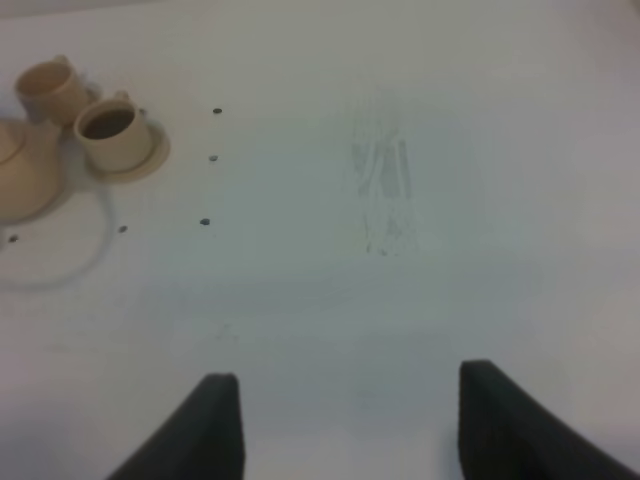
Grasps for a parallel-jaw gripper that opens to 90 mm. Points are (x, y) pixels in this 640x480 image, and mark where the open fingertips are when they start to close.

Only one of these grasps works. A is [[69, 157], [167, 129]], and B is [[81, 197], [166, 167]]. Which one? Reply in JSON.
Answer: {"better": "A", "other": "misses"}

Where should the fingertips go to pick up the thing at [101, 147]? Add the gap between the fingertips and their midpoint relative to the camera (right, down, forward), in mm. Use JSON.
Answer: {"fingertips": [[74, 162], [160, 128]], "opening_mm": 78, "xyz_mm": [-179, -85, 539]}

